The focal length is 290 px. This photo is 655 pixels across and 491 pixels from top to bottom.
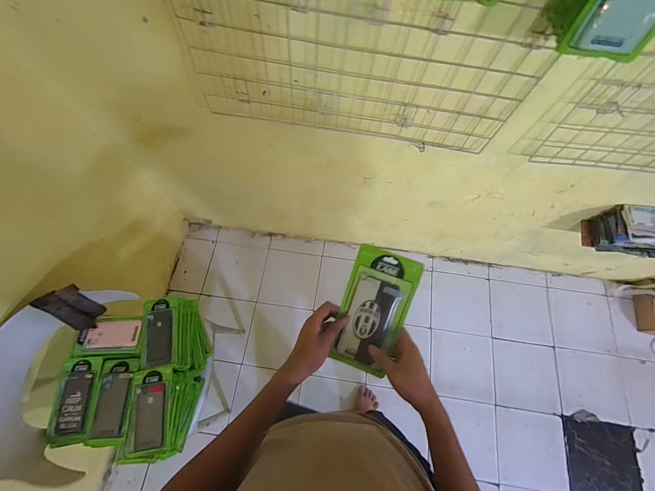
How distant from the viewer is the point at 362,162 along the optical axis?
0.954 m

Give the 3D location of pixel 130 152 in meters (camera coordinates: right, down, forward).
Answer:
(-0.741, -0.350, 1.097)

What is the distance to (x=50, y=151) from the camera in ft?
2.830

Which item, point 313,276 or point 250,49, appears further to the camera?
point 313,276

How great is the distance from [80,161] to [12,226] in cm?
31.5

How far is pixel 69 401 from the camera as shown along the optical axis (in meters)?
0.780

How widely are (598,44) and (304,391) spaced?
1.381 metres

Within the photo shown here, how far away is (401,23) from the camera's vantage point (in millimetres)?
540

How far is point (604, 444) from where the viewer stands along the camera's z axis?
4.149 ft

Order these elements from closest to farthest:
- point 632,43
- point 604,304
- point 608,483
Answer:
point 632,43
point 608,483
point 604,304

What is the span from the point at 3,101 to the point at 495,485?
208.6 cm

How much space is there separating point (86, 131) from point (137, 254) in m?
0.496

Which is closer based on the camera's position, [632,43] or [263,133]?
[632,43]

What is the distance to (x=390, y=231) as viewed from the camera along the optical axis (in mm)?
1371

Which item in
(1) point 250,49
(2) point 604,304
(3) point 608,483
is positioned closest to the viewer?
(1) point 250,49

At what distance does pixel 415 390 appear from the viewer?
0.446m

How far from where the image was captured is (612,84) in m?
0.572

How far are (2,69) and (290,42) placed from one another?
735 millimetres

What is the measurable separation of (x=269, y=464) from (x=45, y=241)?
0.914 meters

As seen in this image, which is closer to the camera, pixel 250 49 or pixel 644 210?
pixel 250 49

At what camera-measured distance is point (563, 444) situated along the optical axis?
1.247 m

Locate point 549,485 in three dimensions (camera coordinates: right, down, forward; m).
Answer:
(0.918, 0.996, 1.208)

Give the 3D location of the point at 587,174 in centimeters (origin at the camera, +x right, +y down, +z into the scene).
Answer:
(73.6, -20.0, 82.5)
